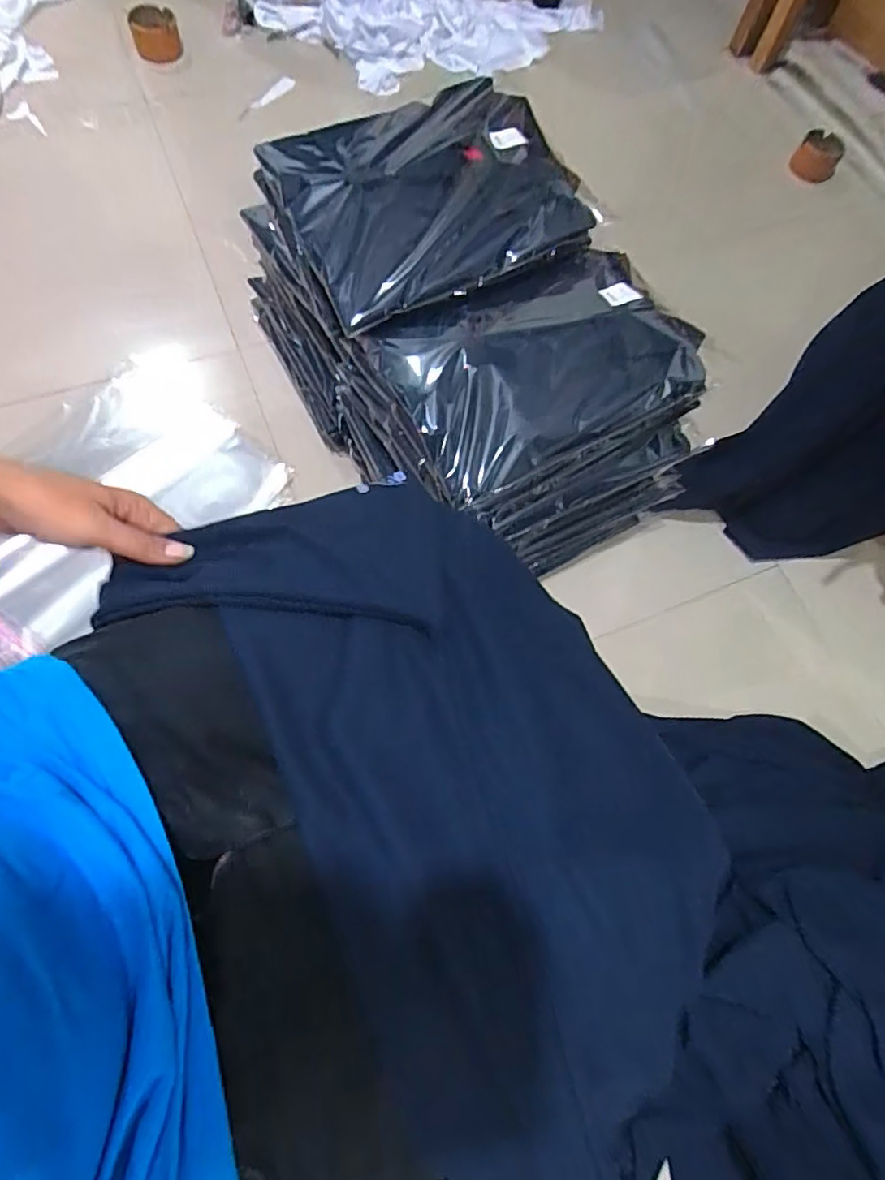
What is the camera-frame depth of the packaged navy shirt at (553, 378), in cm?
64.1
